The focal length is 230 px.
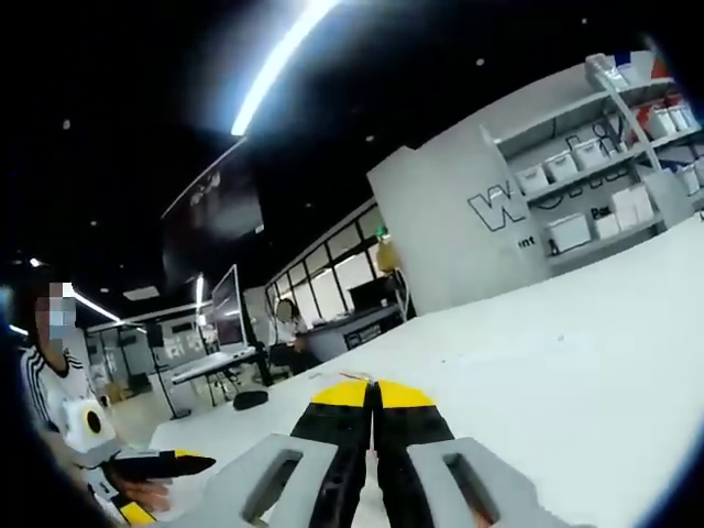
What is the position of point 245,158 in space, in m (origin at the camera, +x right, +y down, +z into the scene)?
(-0.366, -0.357, 0.585)

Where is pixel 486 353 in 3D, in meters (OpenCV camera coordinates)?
(0.224, 0.145, 0.371)

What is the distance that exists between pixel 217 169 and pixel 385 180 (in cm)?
267.7

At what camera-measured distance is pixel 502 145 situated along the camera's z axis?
5.288 feet

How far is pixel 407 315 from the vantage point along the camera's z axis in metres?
2.807

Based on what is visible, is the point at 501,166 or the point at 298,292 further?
the point at 298,292

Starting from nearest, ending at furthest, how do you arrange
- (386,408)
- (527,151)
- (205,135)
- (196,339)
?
(386,408)
(205,135)
(527,151)
(196,339)

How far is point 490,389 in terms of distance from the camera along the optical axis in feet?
0.819

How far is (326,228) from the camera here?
4660mm

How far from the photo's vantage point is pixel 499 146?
1.630m

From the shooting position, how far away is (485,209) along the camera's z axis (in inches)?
89.92

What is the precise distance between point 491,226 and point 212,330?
5.535m

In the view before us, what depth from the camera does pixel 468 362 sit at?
372 millimetres

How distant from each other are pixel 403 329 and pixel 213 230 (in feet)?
2.642

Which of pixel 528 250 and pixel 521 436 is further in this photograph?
pixel 528 250

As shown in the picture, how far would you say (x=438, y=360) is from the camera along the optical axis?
1.455 ft

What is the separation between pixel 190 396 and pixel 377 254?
362.8 centimetres
